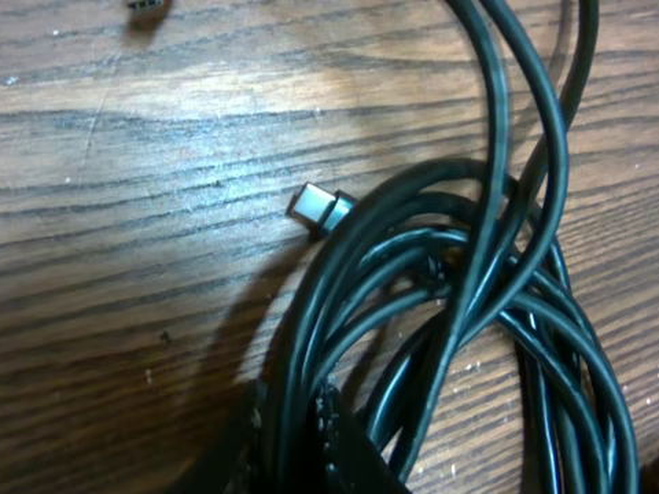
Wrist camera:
> How far is it from the spot at (232, 114) over to the spot at (13, 88)?
A) 1.1in
B) 0.6in
C) 0.4in
D) 1.8in
D) 1.8in
> Give me the range from the camera to the spot at (201, 317).
A) 3.7in
B) 15.8in
C) 7.7in
A) 3.7in
> Depth to the spot at (397, 445), please.
A) 6.2in
B) 4.0in
B) 4.0in
> Range to the spot at (109, 102)?
A) 1.0in
B) 6.9in
C) 3.6in
D) 1.9in
C) 3.6in
